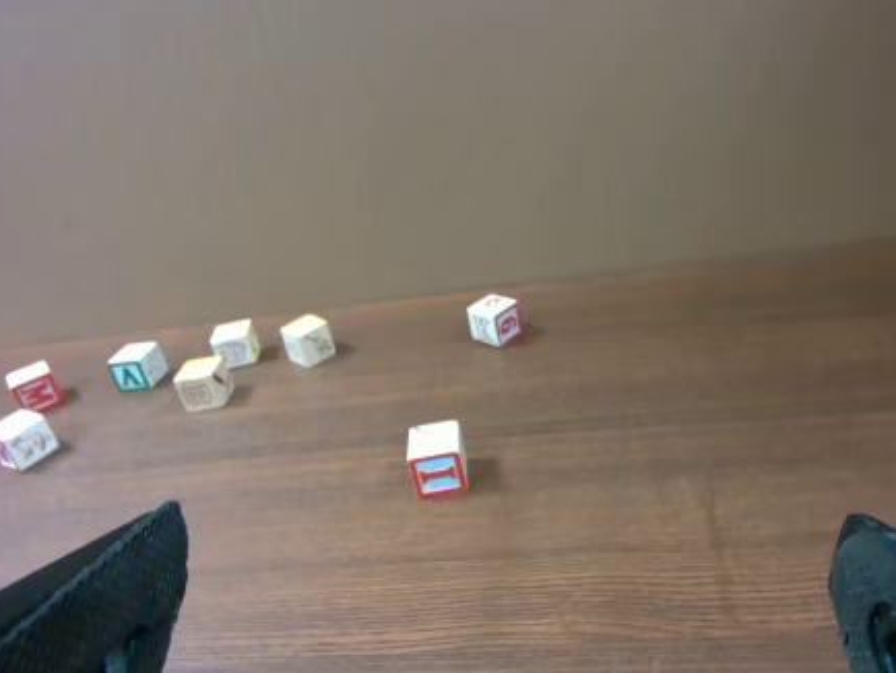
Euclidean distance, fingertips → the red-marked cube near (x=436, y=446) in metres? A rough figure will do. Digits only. 0.29
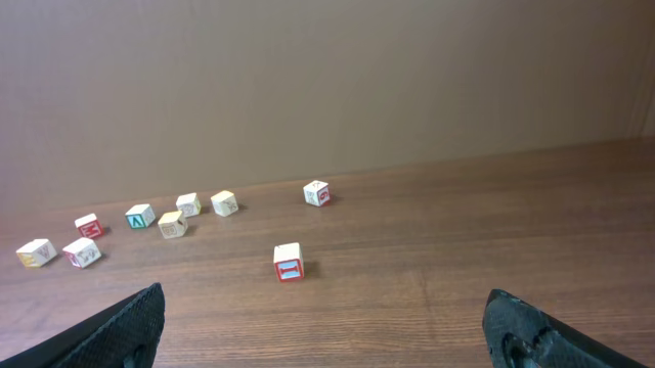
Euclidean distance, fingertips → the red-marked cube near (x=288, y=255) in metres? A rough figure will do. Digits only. 0.30
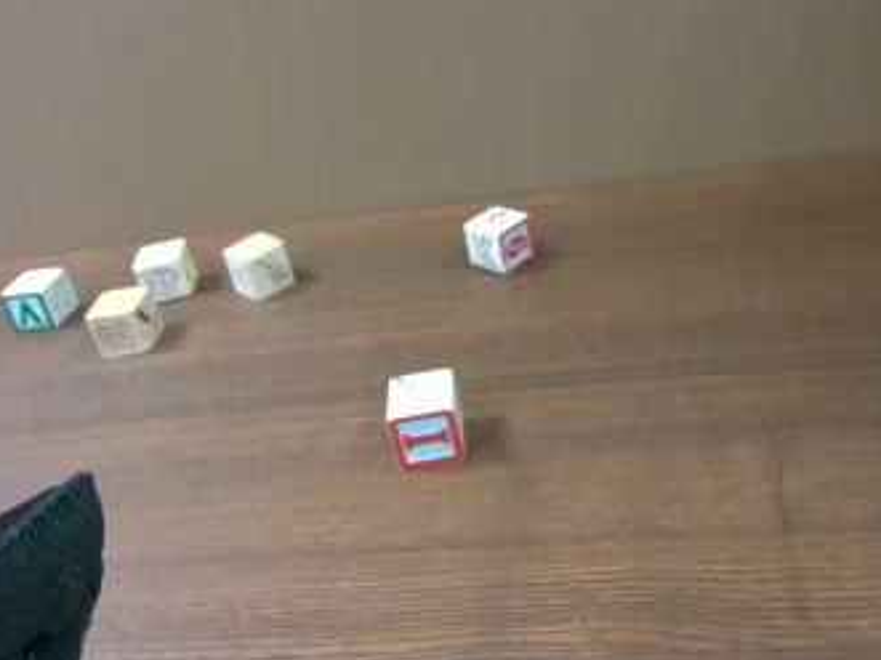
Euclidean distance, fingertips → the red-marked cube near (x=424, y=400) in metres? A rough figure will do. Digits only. 0.30
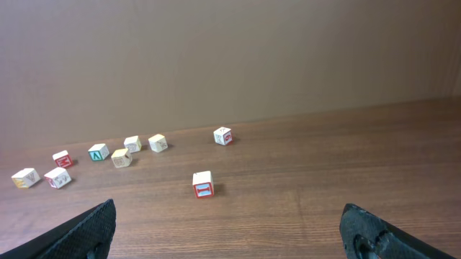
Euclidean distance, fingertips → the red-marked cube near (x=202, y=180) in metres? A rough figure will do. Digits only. 0.30
